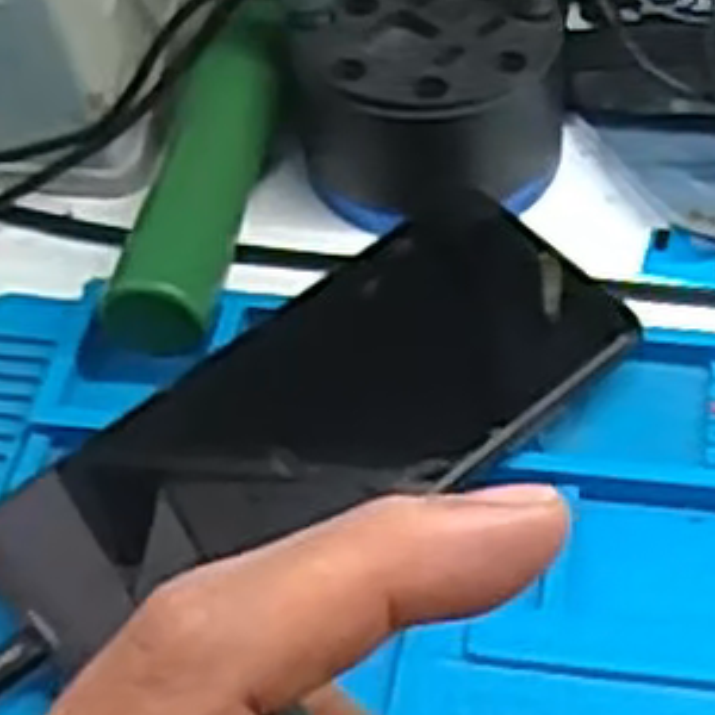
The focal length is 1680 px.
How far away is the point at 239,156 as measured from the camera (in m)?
0.483

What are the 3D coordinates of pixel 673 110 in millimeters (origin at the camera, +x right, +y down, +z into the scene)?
(97, -76, 507)

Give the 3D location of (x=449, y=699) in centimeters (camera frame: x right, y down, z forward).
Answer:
(2.1, 7.6, 38.8)

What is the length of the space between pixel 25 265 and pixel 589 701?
212mm

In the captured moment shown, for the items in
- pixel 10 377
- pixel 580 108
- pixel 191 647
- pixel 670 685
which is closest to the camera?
pixel 191 647

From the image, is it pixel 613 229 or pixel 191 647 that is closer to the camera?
pixel 191 647

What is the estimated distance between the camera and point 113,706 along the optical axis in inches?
8.28

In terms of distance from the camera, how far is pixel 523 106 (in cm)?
47.5

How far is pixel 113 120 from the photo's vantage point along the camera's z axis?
1.639 feet

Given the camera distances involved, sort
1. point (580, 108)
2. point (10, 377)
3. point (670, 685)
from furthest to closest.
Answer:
point (580, 108)
point (10, 377)
point (670, 685)

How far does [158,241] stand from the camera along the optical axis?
1.521ft

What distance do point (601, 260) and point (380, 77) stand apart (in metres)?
0.086

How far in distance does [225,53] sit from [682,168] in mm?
143

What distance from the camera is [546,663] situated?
39.8cm

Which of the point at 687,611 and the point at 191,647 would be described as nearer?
the point at 191,647

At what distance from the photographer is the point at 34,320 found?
486mm

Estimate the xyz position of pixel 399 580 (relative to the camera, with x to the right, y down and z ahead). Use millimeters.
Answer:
(6, 28, 220)

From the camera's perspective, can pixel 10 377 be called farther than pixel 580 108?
No

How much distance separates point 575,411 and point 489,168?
7.9 cm

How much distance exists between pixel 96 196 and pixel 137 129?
24mm

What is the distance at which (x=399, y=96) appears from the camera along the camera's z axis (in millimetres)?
462

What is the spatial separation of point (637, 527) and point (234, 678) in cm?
22.8

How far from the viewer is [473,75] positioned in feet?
1.525
